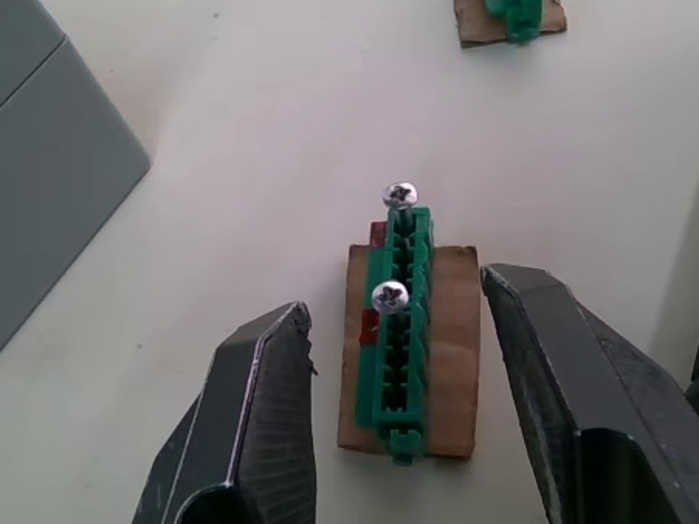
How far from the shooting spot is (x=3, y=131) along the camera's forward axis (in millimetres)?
112

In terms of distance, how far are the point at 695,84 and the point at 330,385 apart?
4.27 inches

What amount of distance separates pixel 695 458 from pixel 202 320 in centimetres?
9.4

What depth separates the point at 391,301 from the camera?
0.320 ft

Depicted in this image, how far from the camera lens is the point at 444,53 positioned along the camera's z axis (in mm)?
154

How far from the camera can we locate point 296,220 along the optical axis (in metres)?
0.134

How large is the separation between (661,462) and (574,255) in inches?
2.80

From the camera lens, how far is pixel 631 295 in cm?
11.6

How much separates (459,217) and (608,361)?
0.217 ft

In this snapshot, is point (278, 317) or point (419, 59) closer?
point (278, 317)

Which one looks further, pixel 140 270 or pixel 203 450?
pixel 140 270

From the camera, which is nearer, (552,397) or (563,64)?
(552,397)

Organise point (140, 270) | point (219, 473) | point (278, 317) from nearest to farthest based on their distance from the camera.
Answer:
point (219, 473) < point (278, 317) < point (140, 270)

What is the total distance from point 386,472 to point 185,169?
84 millimetres

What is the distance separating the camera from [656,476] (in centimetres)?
5.5

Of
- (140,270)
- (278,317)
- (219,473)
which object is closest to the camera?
(219,473)

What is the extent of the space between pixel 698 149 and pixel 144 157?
125 millimetres

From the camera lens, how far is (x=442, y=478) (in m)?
0.103

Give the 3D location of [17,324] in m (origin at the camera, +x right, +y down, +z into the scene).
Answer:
(-0.071, 0.014, 0.131)

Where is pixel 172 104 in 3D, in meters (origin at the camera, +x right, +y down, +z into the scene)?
(-0.045, -0.040, 0.156)

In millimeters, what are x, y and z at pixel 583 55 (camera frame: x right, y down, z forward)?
(57, -50, 148)

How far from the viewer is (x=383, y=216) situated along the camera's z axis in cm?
13.2

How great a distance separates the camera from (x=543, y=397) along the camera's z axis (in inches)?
2.70
